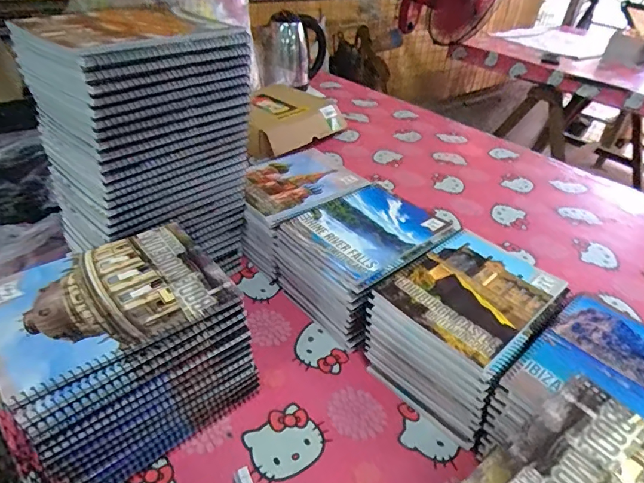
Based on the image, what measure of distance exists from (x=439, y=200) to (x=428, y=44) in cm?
148.3

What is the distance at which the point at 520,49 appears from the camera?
7.540 feet

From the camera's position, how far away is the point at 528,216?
89.3 centimetres

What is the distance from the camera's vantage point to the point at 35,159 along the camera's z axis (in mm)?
711

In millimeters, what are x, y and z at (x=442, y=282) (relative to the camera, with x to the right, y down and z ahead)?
(144, 49, 532)

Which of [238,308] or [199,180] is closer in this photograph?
[238,308]

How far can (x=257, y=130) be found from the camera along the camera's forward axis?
98.1cm

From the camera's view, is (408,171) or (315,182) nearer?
(315,182)

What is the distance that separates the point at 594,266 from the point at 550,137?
169.3 cm

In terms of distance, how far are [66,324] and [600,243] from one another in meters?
0.875

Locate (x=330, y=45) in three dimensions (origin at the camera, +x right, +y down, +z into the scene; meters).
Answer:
(0.032, -0.781, 1.776)

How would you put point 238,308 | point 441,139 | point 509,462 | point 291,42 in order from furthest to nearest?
point 291,42, point 441,139, point 238,308, point 509,462

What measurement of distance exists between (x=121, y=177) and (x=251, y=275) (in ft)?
0.894

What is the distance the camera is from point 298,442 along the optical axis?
484 millimetres

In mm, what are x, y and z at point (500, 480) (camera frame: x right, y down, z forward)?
(115, 153, 285)

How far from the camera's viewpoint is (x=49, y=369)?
34.4cm

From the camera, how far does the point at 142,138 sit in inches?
18.61

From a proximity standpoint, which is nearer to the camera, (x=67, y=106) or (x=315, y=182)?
(x=67, y=106)

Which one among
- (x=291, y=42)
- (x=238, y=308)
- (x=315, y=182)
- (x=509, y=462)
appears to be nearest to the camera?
(x=509, y=462)

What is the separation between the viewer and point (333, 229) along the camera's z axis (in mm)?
604

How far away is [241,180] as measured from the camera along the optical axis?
2.059 feet

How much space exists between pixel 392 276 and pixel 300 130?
594 mm

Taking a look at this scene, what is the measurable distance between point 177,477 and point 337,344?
24.7 centimetres
